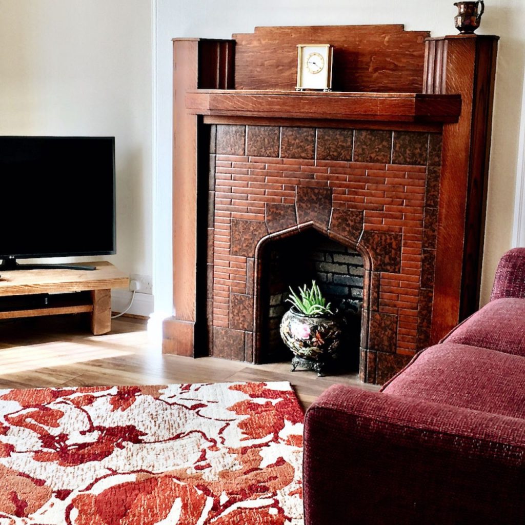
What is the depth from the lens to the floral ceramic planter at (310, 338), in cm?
338.7
